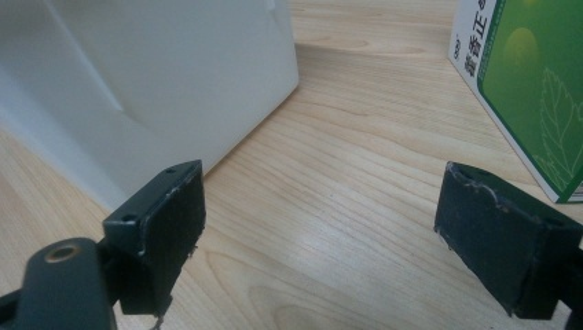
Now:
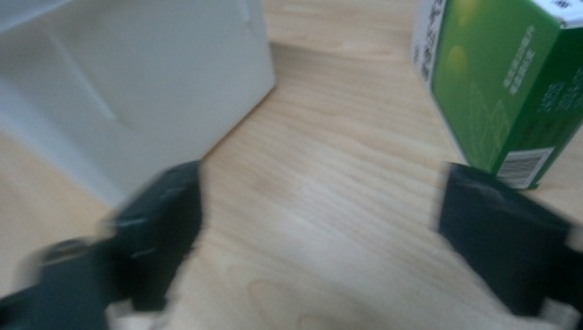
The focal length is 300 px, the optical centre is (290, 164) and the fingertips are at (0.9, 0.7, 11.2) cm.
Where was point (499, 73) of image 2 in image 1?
out of view
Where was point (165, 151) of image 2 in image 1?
[177, 152]
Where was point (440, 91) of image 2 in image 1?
[494, 85]
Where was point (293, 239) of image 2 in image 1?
[325, 254]
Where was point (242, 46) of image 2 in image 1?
[266, 38]
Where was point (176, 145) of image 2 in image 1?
[190, 145]
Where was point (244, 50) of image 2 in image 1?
[267, 42]
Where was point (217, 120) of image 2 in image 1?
[237, 119]
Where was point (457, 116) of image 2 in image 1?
[519, 111]
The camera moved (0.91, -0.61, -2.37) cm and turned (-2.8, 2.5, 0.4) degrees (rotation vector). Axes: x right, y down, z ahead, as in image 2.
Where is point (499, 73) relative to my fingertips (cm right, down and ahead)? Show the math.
Match in image 1: out of view, so can't triangulate
Depth ≈ 12.9 cm
Right of the camera = (x − centre x) × depth / focal length = (499 − 290) × 12.9 / 300 = 9.0 cm
Down from the camera = (y − centre y) × depth / focal length = (73 − 164) × 12.9 / 300 = -3.9 cm
Offset = (right, down, depth) − fingertips = (9.0, -3.9, 12.9) − (0.9, 0.7, 11.2) = (8.1, -4.6, 1.7) cm
If I closed now, would that point be between the fingertips? no
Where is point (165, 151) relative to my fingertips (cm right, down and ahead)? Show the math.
Match in image 1: (177, 152)
Lens distortion: small
Corrected for the turn = (177, 152) rotated by (2.8, -2.5, -0.4) degrees = (161, 138)
Parallax in y = 138 − 151 = -13 px
Pixels from centre = 138 − 164 = -26 px
Depth = (focal length × move down − pixels from centre × move ahead) / parallax = (300 × (-0.61) − (-26) × (-2.37)) / (-13) = (-183 − 61.62) / (-13) = -244.62 / (-13) = 18.8 cm
Right of the camera = (x − centre x) × depth / focal length = (165 − 290) × 18.8 / 300 = -7.8 cm
Down from the camera = (y − centre y) × depth / focal length = (151 − 164) × 18.8 / 300 = -0.8 cm
Offset = (right, down, depth) − fingertips = (-7.8, -0.8, 18.8) − (0.9, 0.7, 11.2) = (-8.7, -1.5, 7.6) cm
If I closed now, would that point be between the fingertips? no
